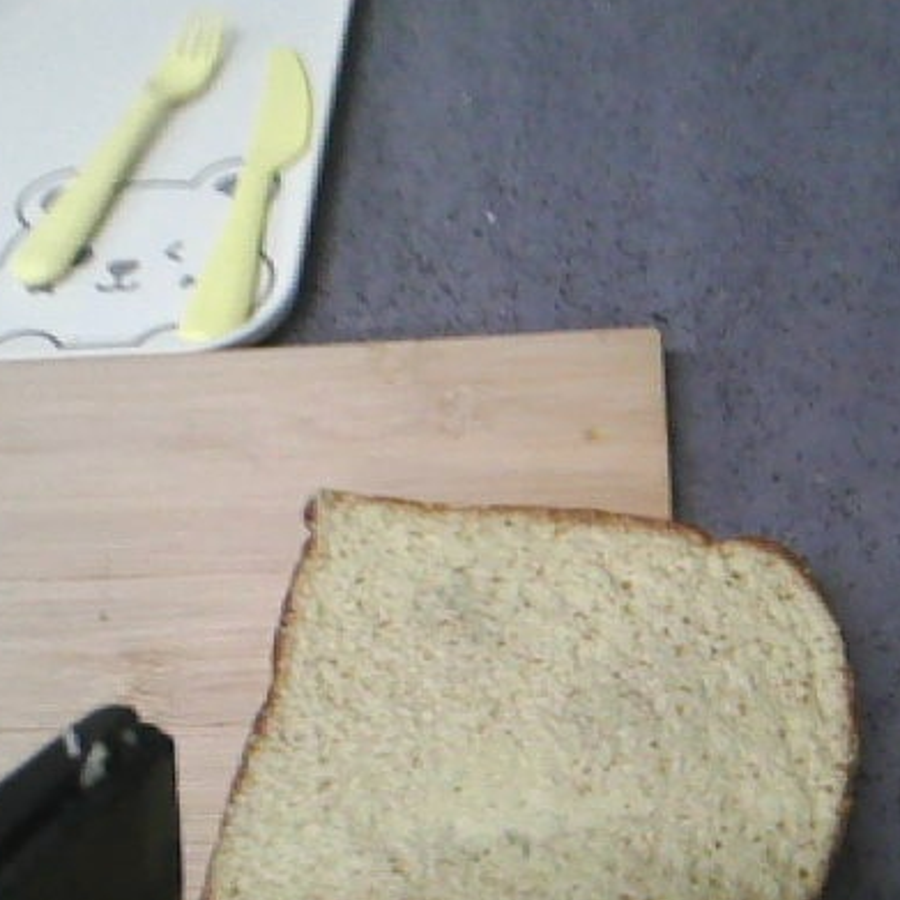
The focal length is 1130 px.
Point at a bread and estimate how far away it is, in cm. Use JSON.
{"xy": [535, 737], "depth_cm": 27.0}
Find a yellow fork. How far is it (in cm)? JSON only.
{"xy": [116, 150], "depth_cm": 43.8}
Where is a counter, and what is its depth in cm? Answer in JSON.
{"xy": [887, 245], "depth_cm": 38.6}
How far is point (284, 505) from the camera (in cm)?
33.3
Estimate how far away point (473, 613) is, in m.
0.290
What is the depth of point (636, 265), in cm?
39.2
